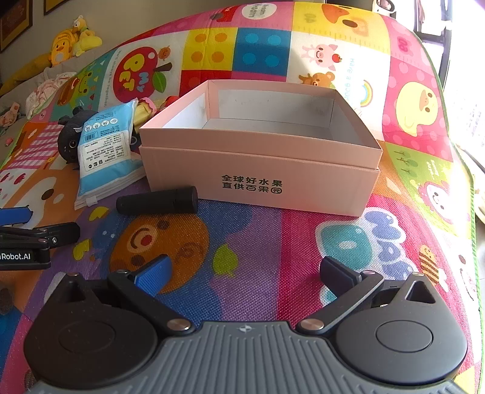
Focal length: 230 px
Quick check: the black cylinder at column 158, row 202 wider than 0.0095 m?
yes
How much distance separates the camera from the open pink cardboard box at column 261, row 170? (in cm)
From the viewpoint of this photo, the open pink cardboard box at column 261, row 170 is 17.0 cm away.
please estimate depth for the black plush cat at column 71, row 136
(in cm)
From the viewpoint of this photo, the black plush cat at column 71, row 136 is 21.4 cm away.
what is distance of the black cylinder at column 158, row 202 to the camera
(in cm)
In camera coordinates, the black cylinder at column 158, row 202 has a depth of 18.0 cm.
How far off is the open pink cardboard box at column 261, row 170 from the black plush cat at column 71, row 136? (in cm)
In the real scene, the black plush cat at column 71, row 136 and the open pink cardboard box at column 261, row 170 are separated by 24.4 cm, point to point.
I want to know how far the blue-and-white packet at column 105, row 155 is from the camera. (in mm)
Relative to the camera, the blue-and-white packet at column 105, row 155 sits at a depth of 195 mm.
